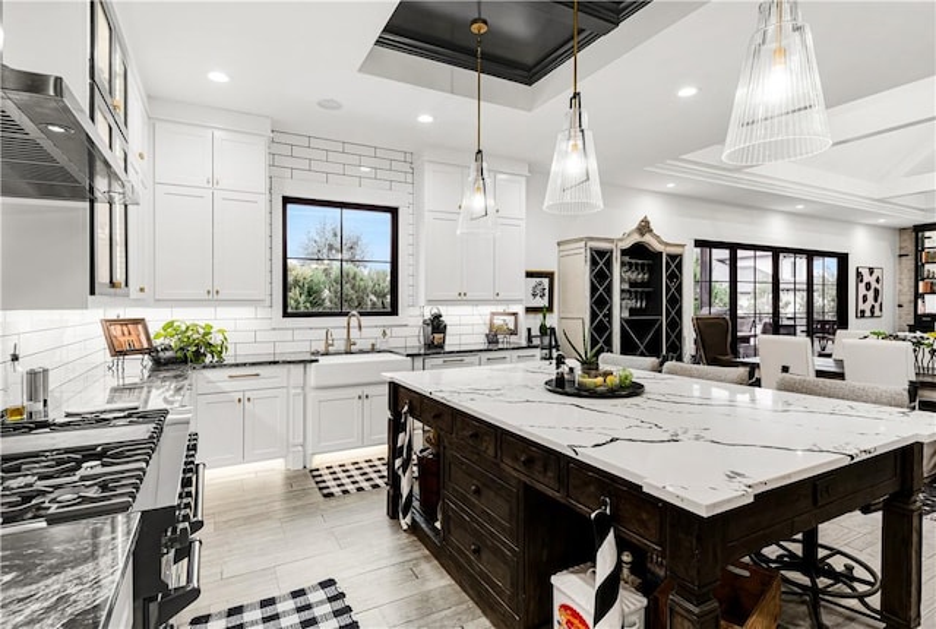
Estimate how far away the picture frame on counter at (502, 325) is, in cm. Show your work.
Opposite edges: (488, 323), (518, 323)
Actual size ≈ 32.2 cm
Size in pixels = 518 - 488 = 30 px
Focal length ≈ 490 px
Distance = focal length × actual size / size in pixels = 490 × 32.2 / 30 = 525.9 cm
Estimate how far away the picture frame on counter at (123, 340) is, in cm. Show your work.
Opposite edges: (103, 336), (151, 337)
Actual size ≈ 29.1 cm
Size in pixels = √((151 - 103)² + (337 - 336)²) = 48 px
Distance = focal length × actual size / size in pixels = 490 × 29.1 / 48 = 297.1 cm
